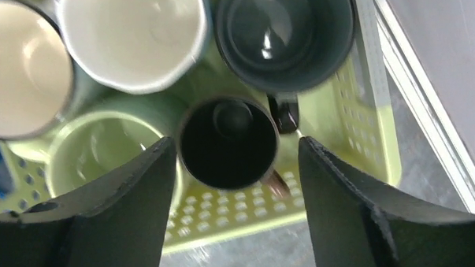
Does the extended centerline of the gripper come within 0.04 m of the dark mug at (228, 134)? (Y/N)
N
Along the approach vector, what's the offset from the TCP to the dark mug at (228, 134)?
The axial distance from the jaws to the dark mug at (228, 134) is 0.064 m.
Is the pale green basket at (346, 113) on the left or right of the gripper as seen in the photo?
To grasp the pale green basket, the jaws have to slide right.
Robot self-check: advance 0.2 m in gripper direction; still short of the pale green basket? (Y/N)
N
